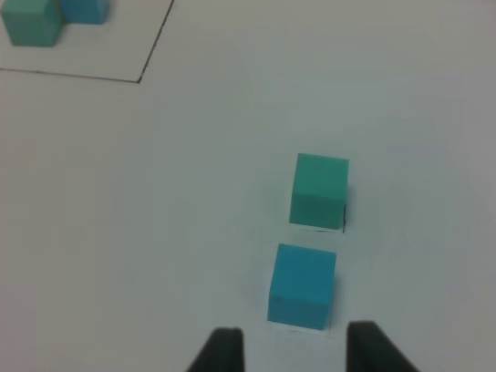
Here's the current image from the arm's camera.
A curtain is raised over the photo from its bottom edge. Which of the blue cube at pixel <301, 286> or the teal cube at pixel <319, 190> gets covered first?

the blue cube

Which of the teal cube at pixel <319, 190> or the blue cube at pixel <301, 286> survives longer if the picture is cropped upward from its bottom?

the teal cube

